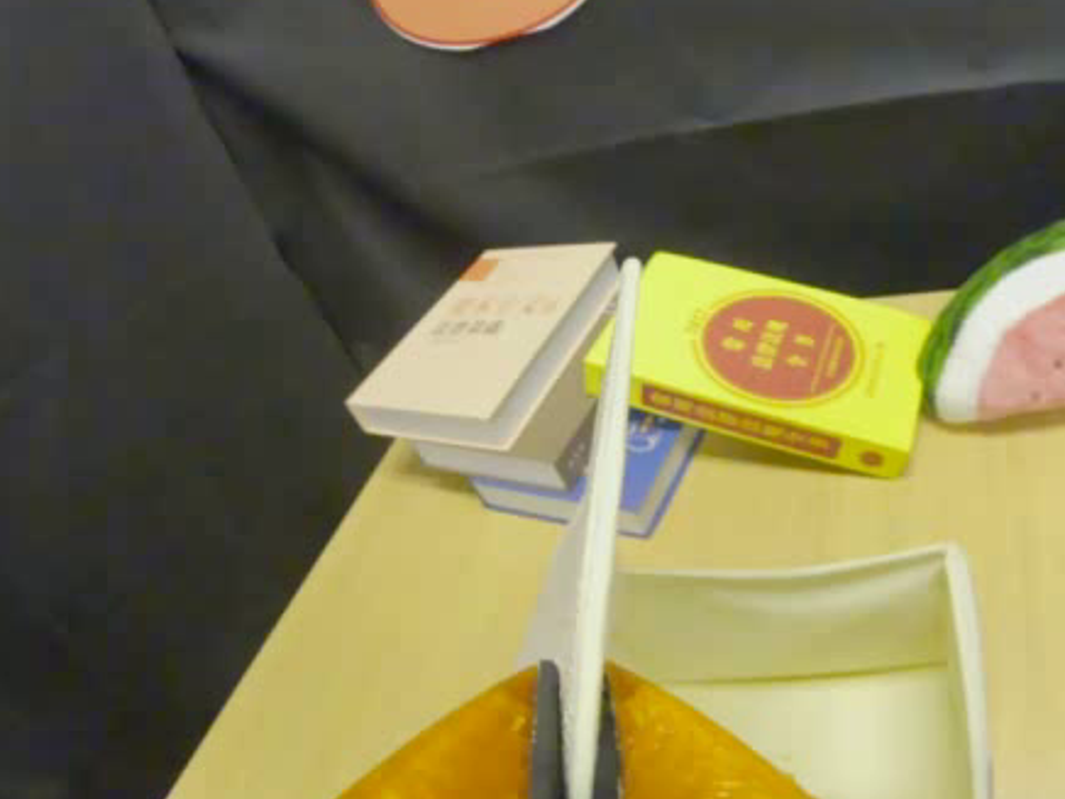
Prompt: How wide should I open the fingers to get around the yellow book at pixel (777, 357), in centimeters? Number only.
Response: 23.5

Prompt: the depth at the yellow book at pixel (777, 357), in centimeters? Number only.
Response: 61.7

